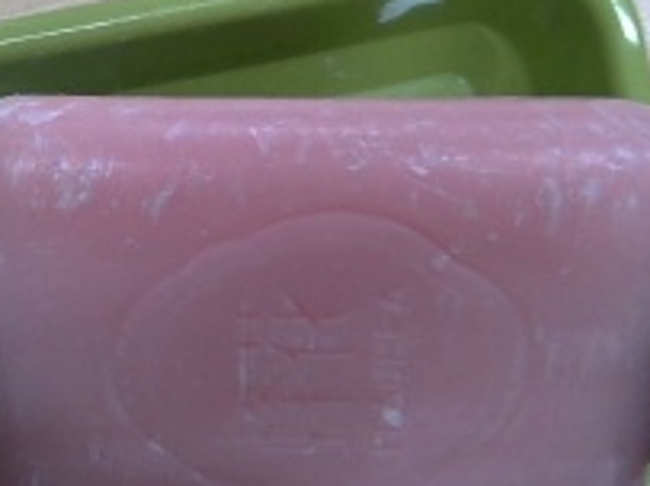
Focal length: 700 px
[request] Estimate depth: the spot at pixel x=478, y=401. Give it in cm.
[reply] About 7.6 centimetres.
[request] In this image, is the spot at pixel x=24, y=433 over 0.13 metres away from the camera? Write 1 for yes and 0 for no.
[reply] 0
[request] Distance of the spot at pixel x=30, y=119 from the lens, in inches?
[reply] Its depth is about 2.6 inches.
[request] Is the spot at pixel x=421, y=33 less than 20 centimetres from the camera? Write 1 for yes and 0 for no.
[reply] 1
